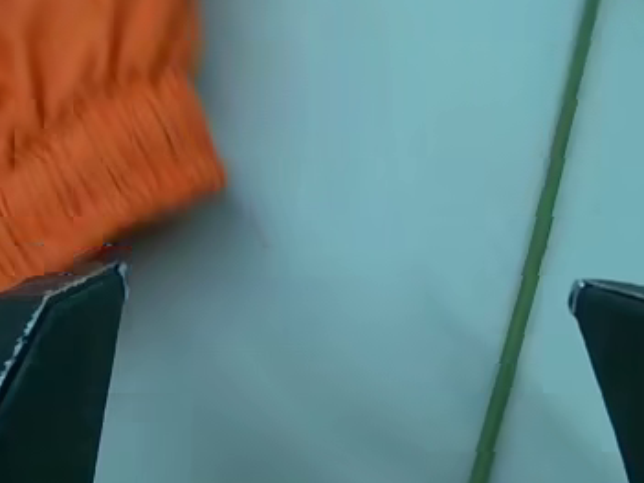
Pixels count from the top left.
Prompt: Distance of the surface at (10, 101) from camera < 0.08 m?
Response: no

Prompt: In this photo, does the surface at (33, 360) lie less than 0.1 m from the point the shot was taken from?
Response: yes

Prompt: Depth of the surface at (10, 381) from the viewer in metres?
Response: about 0.064 m

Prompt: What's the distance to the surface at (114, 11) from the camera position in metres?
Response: about 0.163 m

